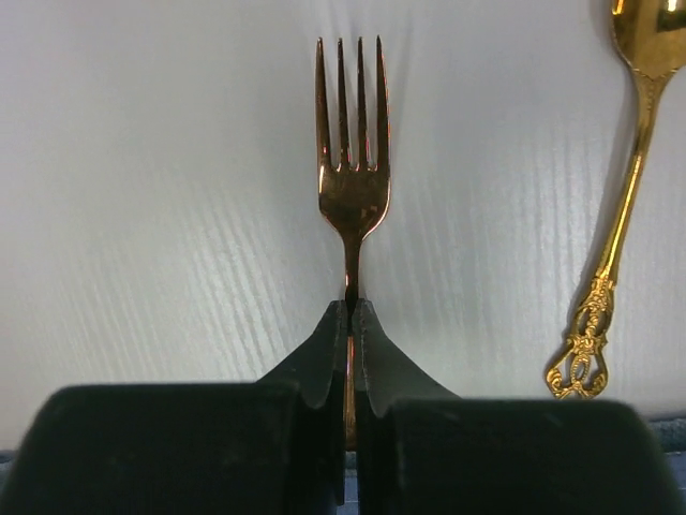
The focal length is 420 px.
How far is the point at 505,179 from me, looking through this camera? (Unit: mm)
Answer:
I'd estimate 127 mm.
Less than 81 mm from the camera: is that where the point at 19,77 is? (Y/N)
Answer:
N
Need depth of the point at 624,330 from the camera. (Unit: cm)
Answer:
The camera is 13.7 cm from the point at 624,330.
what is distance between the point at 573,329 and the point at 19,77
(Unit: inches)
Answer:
About 7.9 in.
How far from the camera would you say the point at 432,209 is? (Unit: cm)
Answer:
The depth is 13.3 cm.
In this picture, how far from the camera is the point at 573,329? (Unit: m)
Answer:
The point at 573,329 sits about 0.138 m away.
